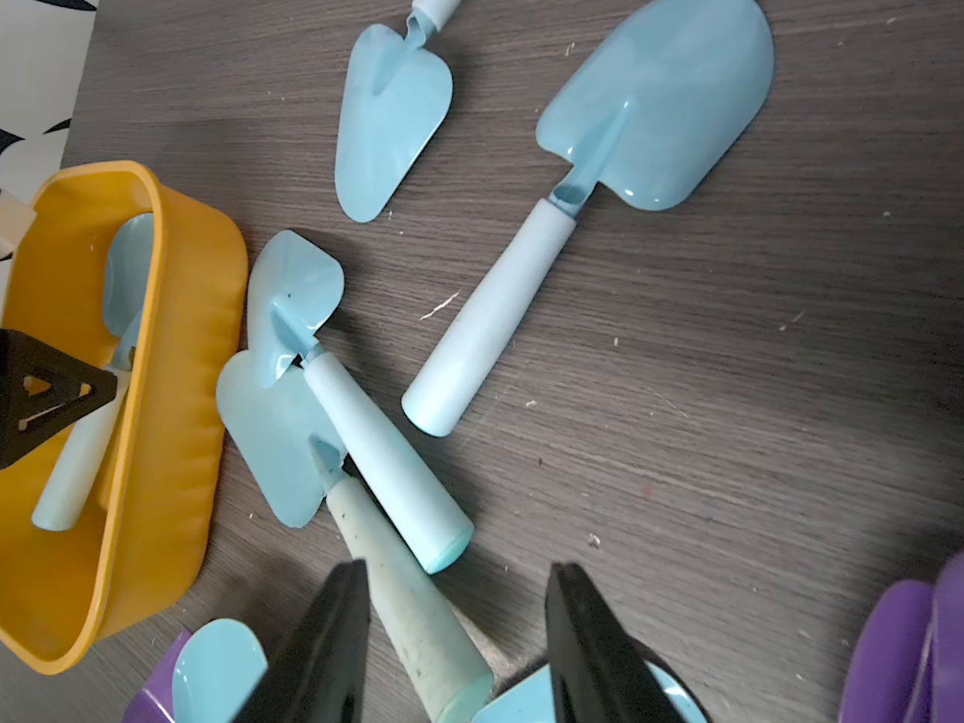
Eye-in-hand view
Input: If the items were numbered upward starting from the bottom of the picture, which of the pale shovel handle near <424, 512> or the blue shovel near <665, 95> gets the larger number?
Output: the blue shovel
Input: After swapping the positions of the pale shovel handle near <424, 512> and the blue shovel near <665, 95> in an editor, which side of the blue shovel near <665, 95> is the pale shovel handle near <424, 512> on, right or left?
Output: right
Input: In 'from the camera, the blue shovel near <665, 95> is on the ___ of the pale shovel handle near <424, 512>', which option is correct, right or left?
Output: right
